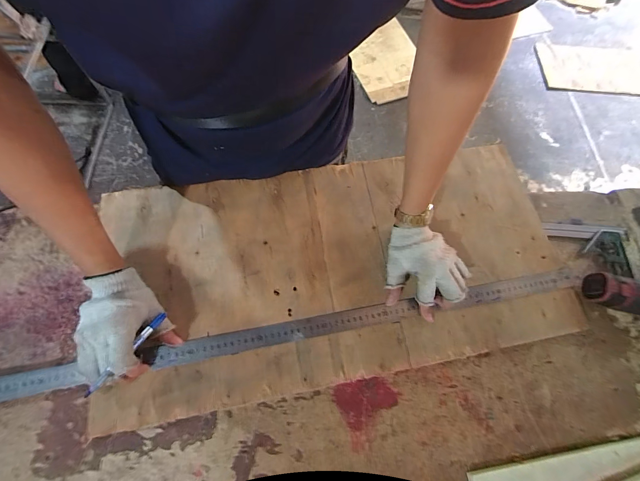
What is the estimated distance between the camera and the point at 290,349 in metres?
0.431

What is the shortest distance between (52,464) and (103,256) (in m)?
0.270

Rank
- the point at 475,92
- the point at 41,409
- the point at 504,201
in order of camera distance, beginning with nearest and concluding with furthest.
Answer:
the point at 475,92 < the point at 41,409 < the point at 504,201

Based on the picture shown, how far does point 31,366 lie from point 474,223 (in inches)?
27.99

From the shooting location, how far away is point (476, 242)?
505 millimetres

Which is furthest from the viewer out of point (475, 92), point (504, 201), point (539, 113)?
point (539, 113)

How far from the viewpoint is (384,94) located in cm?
159.8

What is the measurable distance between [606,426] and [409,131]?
0.492m

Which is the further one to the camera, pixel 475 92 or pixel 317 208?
pixel 317 208

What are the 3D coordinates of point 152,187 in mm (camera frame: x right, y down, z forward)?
(-285, -89, 502)

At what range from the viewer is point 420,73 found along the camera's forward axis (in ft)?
1.048

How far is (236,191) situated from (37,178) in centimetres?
25.3

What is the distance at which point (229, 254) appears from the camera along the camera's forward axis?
0.474m

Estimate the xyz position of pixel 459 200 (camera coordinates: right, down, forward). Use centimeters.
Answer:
(25.4, -7.3, 54.0)

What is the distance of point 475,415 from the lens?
1.378 ft

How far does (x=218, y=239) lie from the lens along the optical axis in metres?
0.481

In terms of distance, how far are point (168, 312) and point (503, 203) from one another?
0.591m

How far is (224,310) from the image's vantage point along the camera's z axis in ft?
1.456

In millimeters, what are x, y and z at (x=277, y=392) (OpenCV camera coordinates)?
(-59, 210, 410)

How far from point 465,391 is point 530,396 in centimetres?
9.4

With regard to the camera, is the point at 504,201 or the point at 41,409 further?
the point at 504,201

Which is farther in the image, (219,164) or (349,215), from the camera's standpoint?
(349,215)

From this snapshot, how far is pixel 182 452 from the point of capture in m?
0.388
